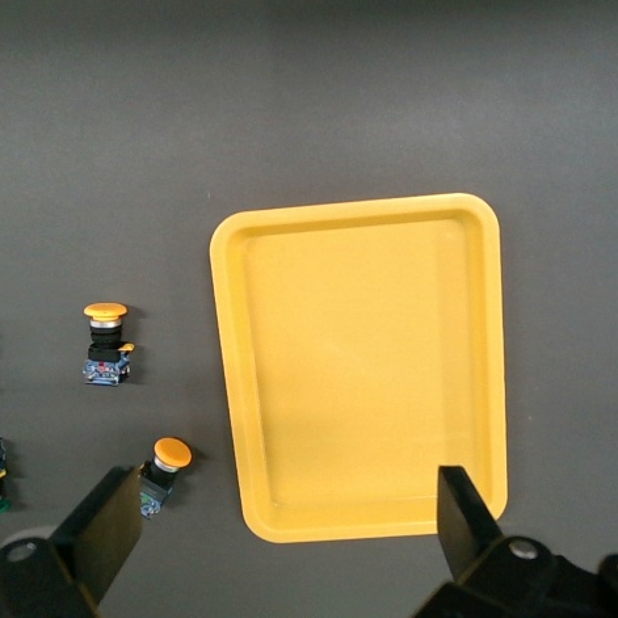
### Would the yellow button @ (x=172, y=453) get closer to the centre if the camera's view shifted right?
No.

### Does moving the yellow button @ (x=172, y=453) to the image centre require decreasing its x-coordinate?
No.

